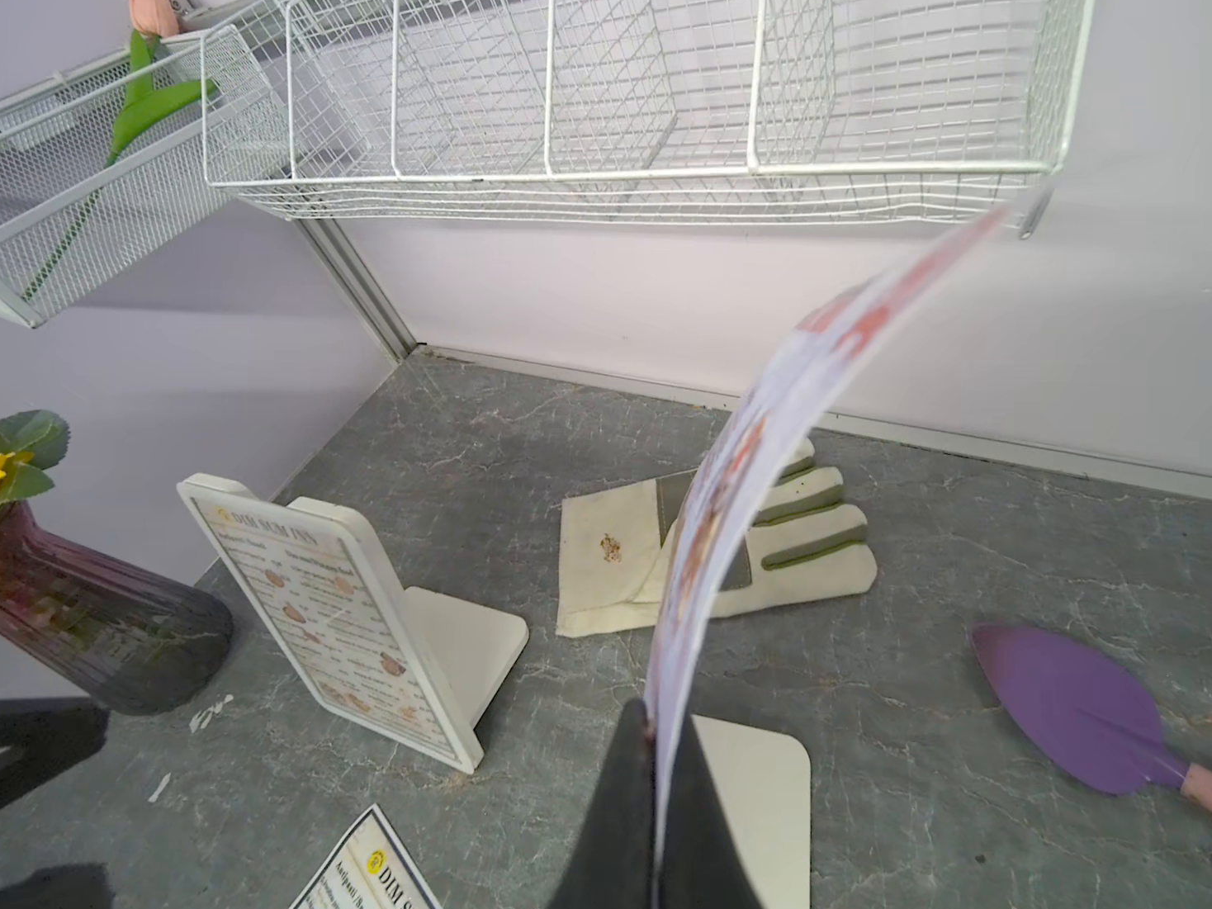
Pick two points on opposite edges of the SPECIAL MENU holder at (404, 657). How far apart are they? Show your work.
Actual size: about 23.5 cm
Opposite edges: (192, 512), (487, 705)
Size in the image = sqrt((487 - 192)^2 + (705 - 512)^2) = 353 px
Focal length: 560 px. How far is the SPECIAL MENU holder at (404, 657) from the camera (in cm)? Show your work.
Distance from the camera = focal length * actual size / size in the image = 560 * 23.5 / 353 = 37.3 cm
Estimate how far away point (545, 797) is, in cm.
37.4
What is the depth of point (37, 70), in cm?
48.1
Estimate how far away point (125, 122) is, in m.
0.491
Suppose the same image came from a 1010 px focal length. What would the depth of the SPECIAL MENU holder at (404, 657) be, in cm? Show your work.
Distance from the camera = focal length * actual size / size in the image = 1010 * 23.5 / 353 = 67.2 cm
